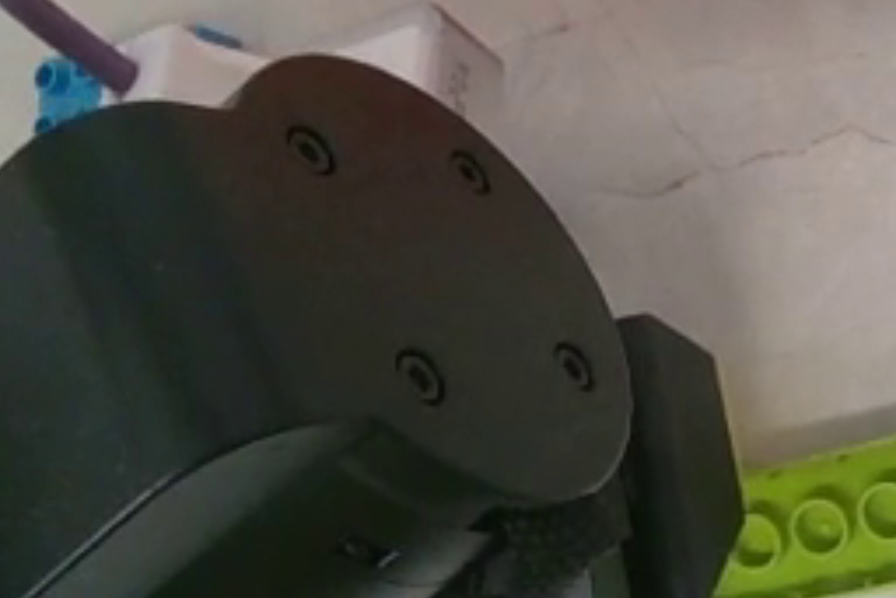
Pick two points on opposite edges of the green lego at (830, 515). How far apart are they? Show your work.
Actual span ~ 3.0 cm
Endpoints: (819, 460), (846, 594)
Apparent span = sqrt((846 - 819)**2 + (594 - 460)**2) = 137 px
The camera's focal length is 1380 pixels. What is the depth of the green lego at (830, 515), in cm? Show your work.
Distance = focal length * actual span / apparent span = 1380 * 3.0 / 137 = 30.2 cm
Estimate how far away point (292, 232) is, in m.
0.13
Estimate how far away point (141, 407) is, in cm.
11.3
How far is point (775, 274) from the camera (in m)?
0.33
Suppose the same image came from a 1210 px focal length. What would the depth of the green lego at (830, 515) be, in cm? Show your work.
Distance = focal length * actual span / apparent span = 1210 * 3.0 / 137 = 26.5 cm
